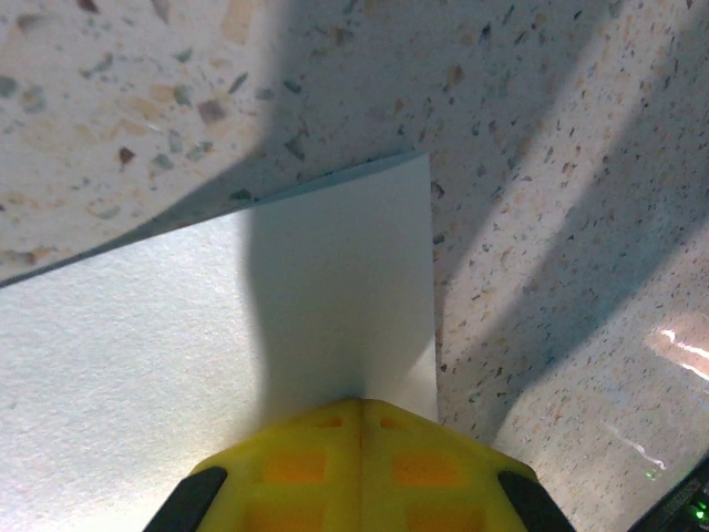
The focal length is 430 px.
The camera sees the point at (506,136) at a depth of 84 mm.
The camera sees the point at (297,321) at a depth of 73 mm.
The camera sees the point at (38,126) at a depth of 46 mm.
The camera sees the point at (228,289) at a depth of 65 mm.
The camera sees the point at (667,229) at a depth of 139 mm.
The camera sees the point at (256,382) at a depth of 74 mm.
